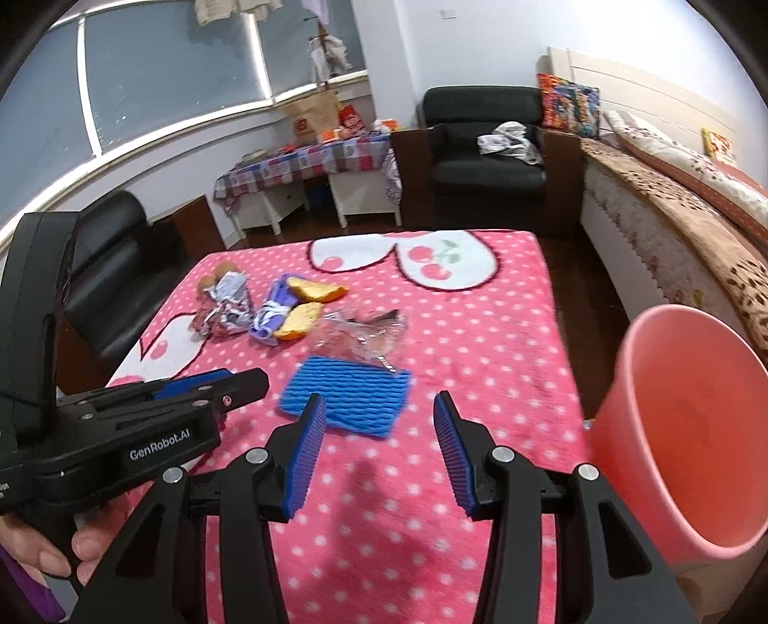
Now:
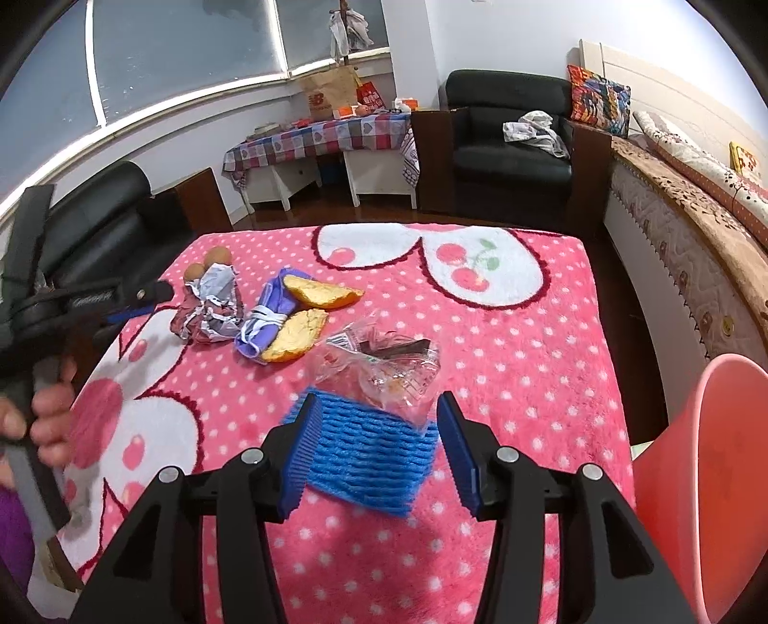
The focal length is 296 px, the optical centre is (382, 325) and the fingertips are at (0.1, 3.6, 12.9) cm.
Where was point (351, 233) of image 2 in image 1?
[338, 244]
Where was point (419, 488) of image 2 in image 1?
[397, 417]
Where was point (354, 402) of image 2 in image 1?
[345, 361]
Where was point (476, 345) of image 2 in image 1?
[440, 318]
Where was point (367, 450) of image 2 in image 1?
[355, 391]
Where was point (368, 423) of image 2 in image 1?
[356, 373]
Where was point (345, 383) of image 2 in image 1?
[338, 348]
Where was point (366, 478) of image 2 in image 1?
[355, 410]
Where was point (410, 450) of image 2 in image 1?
[388, 388]
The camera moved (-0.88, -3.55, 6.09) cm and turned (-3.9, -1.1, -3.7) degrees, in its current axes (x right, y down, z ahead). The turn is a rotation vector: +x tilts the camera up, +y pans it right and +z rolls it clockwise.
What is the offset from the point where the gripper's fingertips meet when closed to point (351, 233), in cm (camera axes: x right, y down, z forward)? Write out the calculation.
Match in image 1: (338, 244)
Lens distortion: small
With the camera's turn undone = (338, 244) rotated by (3.9, 1.1, 3.7) degrees = (349, 220)
Parallax in y = 220 - 233 = -13 px
Pixels from centre = 220 - 325 = -105 px
Depth = (focal length * move down - pixels from centre * move ahead) / parallax = (296 * (-3.55) - (-105) * 6.09) / (-13) = (-1050.8 - (-639.45)) / (-13) = -411.35 / (-13) = 31.6 cm
Right of the camera ~ -3.4 cm
Down from the camera ~ -10.2 cm
Offset = (right, down, depth) - fingertips = (-3.4, -10.2, 31.6) - (0.1, 3.6, 12.9) = (-3.5, -13.8, 18.7) cm
If I closed now, would that point be between the fingertips? no
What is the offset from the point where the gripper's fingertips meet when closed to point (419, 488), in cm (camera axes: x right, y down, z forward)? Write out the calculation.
Match in image 1: (397, 417)
Lens distortion: too large to triangulate
Depth ~ 13.8 cm
Right of the camera ~ 2.0 cm
Down from the camera ~ 8.6 cm
Offset = (right, down, depth) - fingertips = (2.0, 8.6, 13.8) - (0.1, 3.6, 12.9) = (1.9, 5.0, 0.9) cm
If I closed now, would that point be between the fingertips? no
